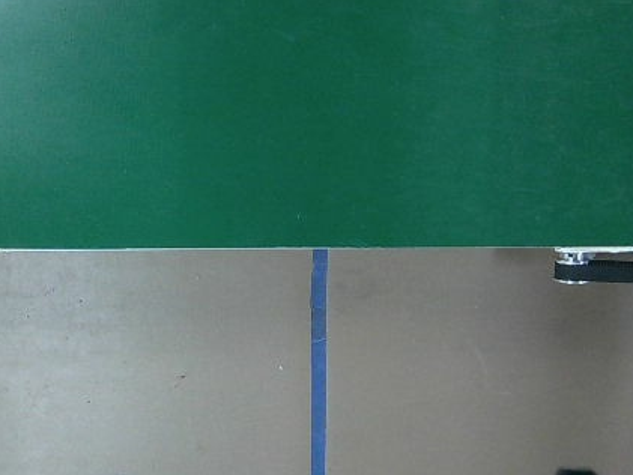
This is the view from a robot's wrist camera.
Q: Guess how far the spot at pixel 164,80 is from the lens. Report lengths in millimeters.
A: Estimated at 378 millimeters.
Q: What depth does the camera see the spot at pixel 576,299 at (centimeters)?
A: I'd estimate 48.3 centimeters.
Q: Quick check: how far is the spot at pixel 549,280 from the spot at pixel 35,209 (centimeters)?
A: 33.1 centimeters or so.
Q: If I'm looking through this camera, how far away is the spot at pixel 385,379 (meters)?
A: 0.484 meters.
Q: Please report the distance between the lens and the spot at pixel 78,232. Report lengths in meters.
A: Around 0.384 meters.
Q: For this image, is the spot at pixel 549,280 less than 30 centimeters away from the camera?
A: No.
